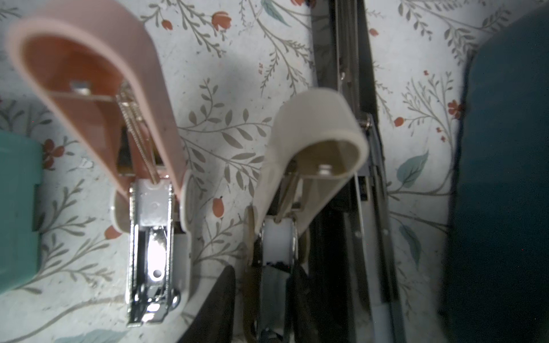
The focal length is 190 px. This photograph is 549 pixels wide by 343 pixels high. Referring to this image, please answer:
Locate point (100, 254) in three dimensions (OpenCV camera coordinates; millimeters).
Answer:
(-77, 39, 91)

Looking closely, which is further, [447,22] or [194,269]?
[447,22]

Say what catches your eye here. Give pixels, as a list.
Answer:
- small cream stapler (312,133)
- small pink stapler (89,74)

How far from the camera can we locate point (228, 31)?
0.115 m

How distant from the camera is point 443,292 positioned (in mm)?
122

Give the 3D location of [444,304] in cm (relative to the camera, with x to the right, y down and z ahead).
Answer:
(11.4, 8.1, 12.1)

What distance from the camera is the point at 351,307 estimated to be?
85 mm

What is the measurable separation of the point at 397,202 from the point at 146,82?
0.144 m

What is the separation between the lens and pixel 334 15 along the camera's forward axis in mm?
100

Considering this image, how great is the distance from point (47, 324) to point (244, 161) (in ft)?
0.364

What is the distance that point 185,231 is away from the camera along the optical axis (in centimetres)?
8.3

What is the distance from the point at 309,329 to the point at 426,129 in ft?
0.466

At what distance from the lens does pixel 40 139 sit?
9.1 cm

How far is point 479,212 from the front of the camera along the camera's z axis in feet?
0.346

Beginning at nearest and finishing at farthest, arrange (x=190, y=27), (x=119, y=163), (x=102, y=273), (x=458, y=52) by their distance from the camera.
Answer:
1. (x=119, y=163)
2. (x=102, y=273)
3. (x=190, y=27)
4. (x=458, y=52)

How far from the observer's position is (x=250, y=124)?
0.111 meters

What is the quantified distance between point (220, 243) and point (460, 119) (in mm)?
185

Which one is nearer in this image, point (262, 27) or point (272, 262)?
point (272, 262)
